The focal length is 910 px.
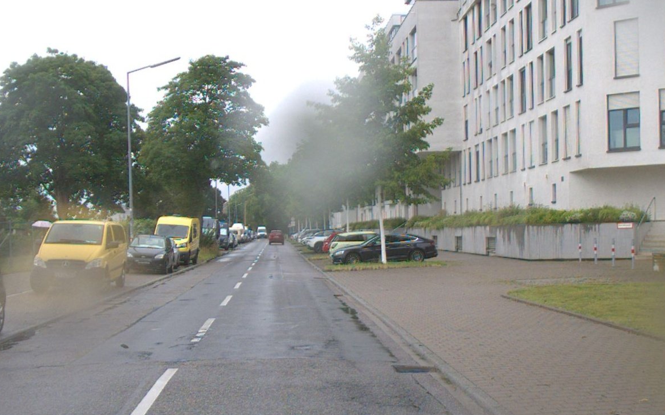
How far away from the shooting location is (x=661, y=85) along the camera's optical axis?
37785 millimetres

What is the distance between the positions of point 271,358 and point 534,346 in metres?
3.26

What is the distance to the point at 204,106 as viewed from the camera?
213 ft

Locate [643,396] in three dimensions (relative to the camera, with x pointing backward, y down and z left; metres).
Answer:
(-7.80, 1.53, -2.63)

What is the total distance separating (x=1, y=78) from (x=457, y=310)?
2587 inches

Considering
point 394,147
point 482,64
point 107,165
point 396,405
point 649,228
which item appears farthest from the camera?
point 107,165

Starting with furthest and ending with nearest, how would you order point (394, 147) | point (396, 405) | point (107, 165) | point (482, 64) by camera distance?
1. point (107, 165)
2. point (482, 64)
3. point (394, 147)
4. point (396, 405)

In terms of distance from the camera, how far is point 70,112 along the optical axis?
75.1 metres

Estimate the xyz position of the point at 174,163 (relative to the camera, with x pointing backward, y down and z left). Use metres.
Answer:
(-60.66, -2.84, 10.52)

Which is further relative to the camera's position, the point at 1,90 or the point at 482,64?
the point at 1,90

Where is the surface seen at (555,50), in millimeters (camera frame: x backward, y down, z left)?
(-43747, -7092, -10514)

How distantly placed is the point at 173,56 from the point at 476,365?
107 feet

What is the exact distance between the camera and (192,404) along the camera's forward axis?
768 cm

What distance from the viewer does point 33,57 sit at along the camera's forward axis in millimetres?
74375

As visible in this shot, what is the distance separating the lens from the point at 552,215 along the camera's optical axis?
37.3m

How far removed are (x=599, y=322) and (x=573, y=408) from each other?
6.11 metres

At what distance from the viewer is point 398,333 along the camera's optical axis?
13349mm

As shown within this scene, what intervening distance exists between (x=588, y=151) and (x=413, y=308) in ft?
82.5

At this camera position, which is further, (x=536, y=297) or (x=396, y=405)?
(x=536, y=297)

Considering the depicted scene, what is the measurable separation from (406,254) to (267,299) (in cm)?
1997

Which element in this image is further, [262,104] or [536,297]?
[262,104]

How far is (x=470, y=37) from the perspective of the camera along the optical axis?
203 ft

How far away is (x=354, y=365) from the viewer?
393 inches
